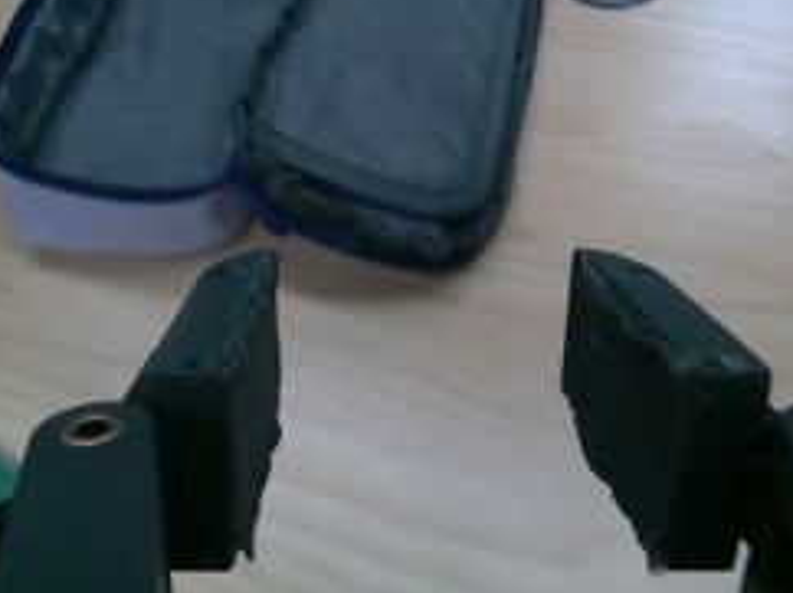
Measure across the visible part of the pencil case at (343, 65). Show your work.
Actual span: about 22.4 cm
Edge pixels: (1, 49), (528, 74)
Span in the image = sqrt((528 - 1)^2 + (74 - 49)^2) = 528 px
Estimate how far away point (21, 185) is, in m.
0.26
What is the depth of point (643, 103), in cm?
29.2
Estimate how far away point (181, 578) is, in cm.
20.3
